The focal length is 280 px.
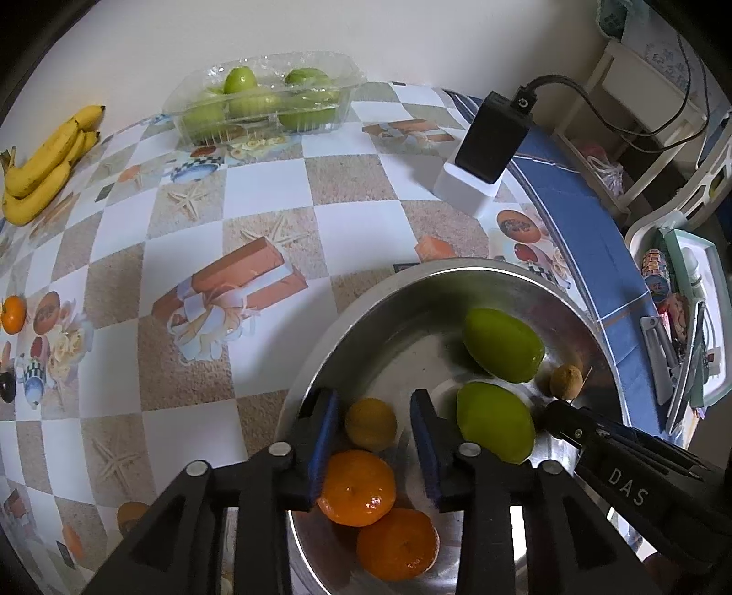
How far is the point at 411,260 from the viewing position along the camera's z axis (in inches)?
7.31

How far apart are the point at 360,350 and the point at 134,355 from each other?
0.474ft

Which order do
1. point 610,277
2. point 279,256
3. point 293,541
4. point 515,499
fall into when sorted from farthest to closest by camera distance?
1. point 610,277
2. point 279,256
3. point 293,541
4. point 515,499

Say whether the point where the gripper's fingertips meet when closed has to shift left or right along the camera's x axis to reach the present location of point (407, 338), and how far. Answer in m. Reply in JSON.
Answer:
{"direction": "right", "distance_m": 0.021}

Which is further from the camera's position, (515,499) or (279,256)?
(279,256)

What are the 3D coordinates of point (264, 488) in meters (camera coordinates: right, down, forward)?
(-0.028, 0.043, 0.060)

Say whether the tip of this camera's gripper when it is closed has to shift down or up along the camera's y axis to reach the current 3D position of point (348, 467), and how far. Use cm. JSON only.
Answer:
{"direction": "down", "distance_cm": 2.7}

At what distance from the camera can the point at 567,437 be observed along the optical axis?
0.120 metres

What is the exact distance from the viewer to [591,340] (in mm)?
157

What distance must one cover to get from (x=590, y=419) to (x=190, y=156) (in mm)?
363

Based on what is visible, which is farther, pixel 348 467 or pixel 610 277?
pixel 610 277

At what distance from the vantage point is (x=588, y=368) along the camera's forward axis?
16.1 cm

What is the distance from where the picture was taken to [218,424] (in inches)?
5.10

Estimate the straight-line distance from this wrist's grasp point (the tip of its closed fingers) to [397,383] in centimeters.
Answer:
2.8

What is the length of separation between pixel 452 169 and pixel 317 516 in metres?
0.245

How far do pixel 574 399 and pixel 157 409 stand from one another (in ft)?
0.926

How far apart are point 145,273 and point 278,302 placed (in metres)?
0.106

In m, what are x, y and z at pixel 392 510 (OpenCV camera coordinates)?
(0.010, 0.090, 0.113)

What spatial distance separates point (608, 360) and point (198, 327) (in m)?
0.278

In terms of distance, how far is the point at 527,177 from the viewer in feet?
0.862

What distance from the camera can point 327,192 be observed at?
0.196 meters

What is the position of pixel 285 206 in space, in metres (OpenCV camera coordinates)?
(-0.062, -0.084, 0.185)

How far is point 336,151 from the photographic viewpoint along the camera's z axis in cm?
21.6

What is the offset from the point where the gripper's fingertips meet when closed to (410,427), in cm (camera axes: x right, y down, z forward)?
(2.2, 2.3, 1.6)

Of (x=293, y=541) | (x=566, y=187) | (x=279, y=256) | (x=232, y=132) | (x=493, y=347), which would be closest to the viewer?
(x=293, y=541)

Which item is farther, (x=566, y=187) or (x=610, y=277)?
(x=566, y=187)

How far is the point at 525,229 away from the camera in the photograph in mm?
224
